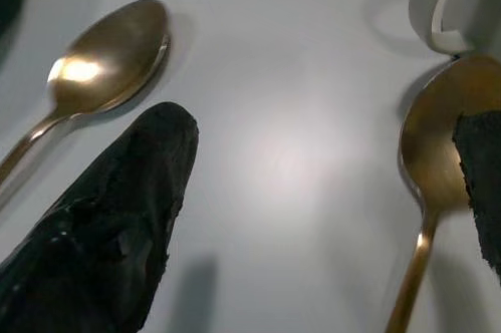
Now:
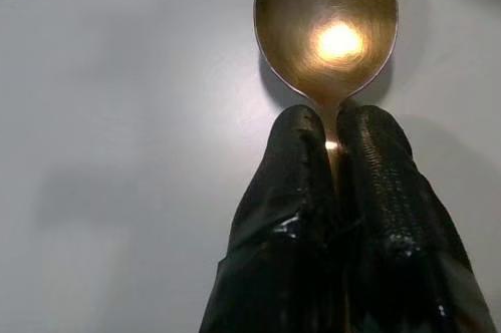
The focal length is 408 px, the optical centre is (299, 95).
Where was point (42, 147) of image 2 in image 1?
hidden
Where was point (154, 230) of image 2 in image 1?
out of view
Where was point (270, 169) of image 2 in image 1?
on the gripper
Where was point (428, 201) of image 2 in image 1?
on the gripper
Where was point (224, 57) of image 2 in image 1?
[285, 213]
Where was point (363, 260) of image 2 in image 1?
on the gripper
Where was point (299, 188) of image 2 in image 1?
on the gripper
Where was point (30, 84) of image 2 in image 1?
hidden
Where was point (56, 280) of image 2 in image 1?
out of view
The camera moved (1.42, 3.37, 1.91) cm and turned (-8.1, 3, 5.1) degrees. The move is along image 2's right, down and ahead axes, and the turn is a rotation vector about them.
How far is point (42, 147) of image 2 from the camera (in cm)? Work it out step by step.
Match in image 1: hidden, so can't triangulate
Estimated depth ≈ 11.8 cm
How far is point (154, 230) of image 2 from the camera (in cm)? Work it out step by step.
Match in image 1: out of view, so can't triangulate
Estimated depth ≈ 10.7 cm
